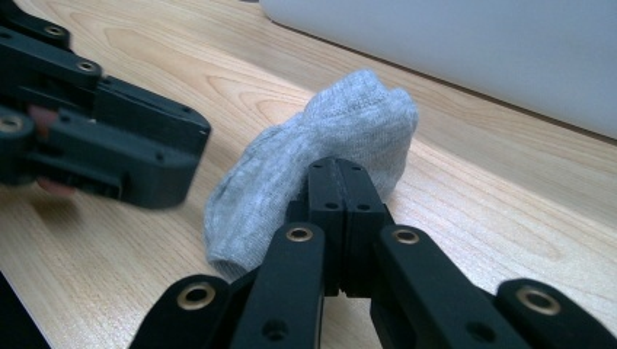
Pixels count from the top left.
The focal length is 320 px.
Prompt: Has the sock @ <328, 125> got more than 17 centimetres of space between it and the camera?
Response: No.

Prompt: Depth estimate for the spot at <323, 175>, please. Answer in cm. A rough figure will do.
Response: Its depth is about 8 centimetres.

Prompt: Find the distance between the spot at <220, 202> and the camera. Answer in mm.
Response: Roughly 102 millimetres from the viewpoint.

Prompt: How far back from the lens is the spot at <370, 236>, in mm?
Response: That's 73 millimetres.

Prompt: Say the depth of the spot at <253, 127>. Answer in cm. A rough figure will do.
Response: That's 17 centimetres.

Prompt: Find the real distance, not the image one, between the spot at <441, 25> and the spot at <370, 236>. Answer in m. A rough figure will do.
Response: ~0.13 metres

